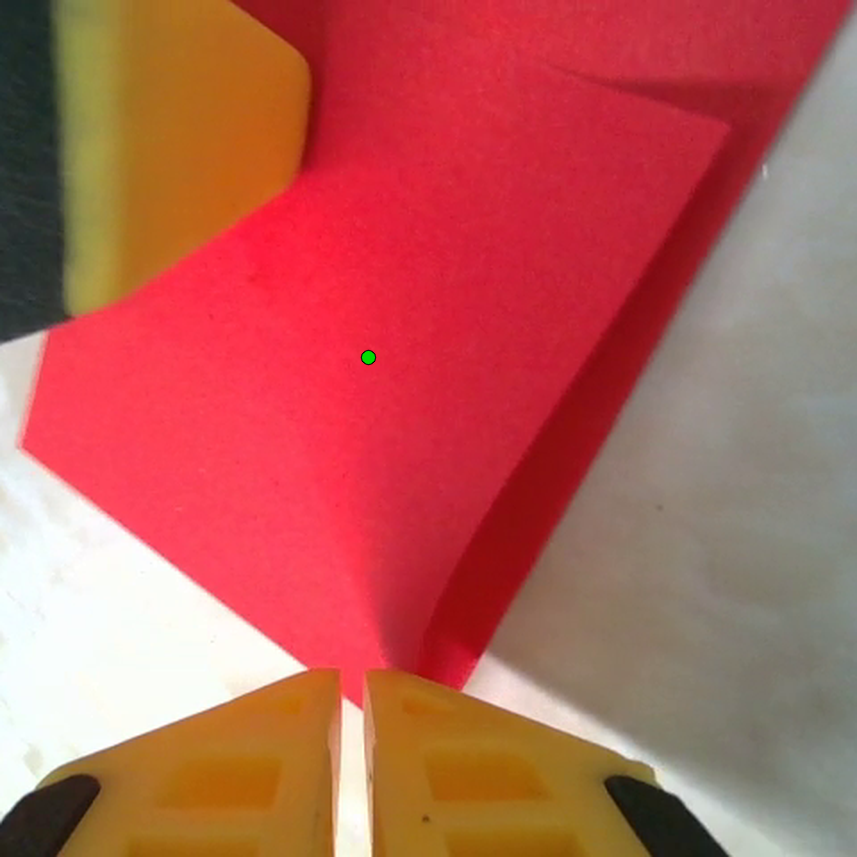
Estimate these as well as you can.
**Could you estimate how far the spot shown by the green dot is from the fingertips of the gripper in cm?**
4.6 cm.

